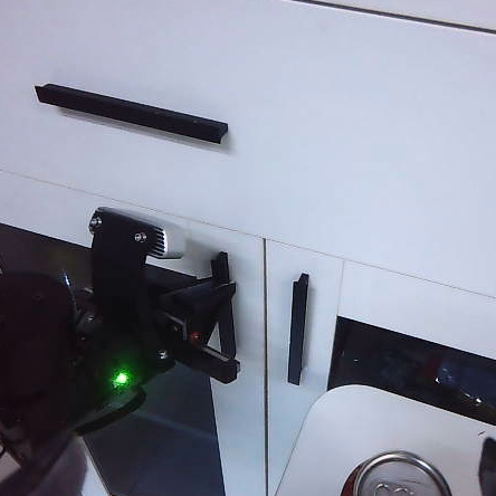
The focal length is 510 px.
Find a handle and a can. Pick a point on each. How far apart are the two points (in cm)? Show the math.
Handle: pixel (211, 131), depth ~ 35.4 cm
Can: pixel (396, 485), depth ~ 27.5 cm
Difference in the image plane ~ 24.0 cm
Depth difference = 35.4 - 27.5 = 7.9 cm
Distance = sqrt(difference in the image plane**2 + depth difference**2) = sqrt(24.0**2 + 7.9**2) = 25.3 cm
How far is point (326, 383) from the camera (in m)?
0.519
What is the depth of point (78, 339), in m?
0.340
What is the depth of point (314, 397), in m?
0.541
